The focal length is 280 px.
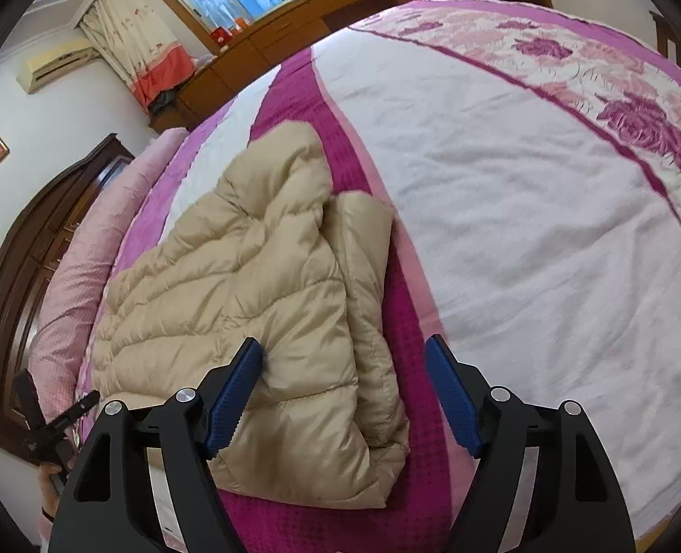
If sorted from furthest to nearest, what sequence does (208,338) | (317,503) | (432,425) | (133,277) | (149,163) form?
(149,163) → (133,277) → (208,338) → (432,425) → (317,503)

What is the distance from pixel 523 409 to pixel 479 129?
0.730 ft

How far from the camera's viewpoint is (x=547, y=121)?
15.7 cm

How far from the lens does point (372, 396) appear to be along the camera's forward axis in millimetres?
115

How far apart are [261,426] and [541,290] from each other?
0.157 meters

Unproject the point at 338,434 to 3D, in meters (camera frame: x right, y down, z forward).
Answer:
(-0.001, 0.064, 0.097)

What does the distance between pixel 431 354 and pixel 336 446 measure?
5.4 centimetres

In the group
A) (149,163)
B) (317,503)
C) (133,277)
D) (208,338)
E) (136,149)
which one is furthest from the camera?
(136,149)

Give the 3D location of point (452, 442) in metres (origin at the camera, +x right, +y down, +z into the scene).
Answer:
(0.055, 0.082, 0.109)

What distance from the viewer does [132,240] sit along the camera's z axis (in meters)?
0.720

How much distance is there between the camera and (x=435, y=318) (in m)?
0.148

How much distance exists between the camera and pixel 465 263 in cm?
15.2

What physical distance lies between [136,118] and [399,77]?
2430 millimetres

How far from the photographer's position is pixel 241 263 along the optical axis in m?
0.169

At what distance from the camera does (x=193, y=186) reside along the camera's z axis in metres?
0.549

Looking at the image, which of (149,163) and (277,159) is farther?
(149,163)

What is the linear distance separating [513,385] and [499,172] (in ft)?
0.477

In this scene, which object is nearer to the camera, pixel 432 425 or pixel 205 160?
pixel 432 425

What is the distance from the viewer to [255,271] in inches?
5.75

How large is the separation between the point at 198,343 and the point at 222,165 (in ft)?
1.521

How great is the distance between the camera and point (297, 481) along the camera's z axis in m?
0.095

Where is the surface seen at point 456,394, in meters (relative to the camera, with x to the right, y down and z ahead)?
(0.038, 0.040, 0.080)
